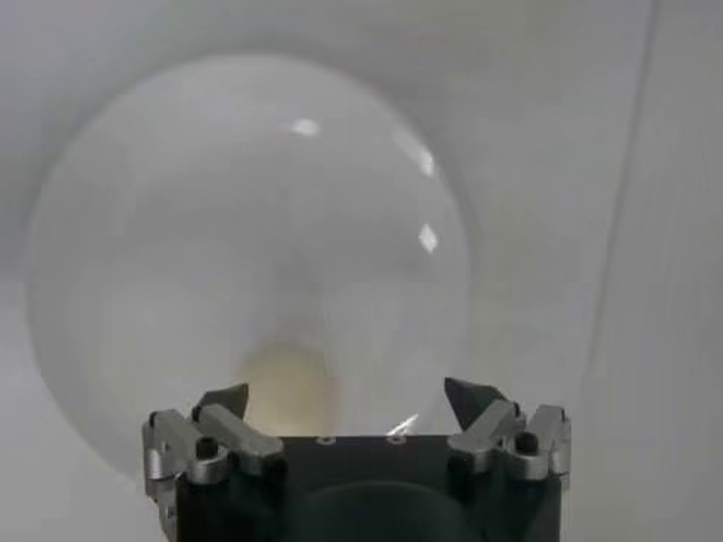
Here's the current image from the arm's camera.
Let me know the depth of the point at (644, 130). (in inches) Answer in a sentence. The camera is 19.2 in from the point at (644, 130).
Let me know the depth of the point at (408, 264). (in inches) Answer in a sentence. The camera is 15.5 in from the point at (408, 264).
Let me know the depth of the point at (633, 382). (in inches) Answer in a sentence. The camera is 20.3 in from the point at (633, 382).
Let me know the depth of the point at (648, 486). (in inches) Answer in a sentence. The camera is 21.2 in from the point at (648, 486).
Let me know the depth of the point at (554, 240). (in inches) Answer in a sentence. The camera is 18.1 in from the point at (554, 240).
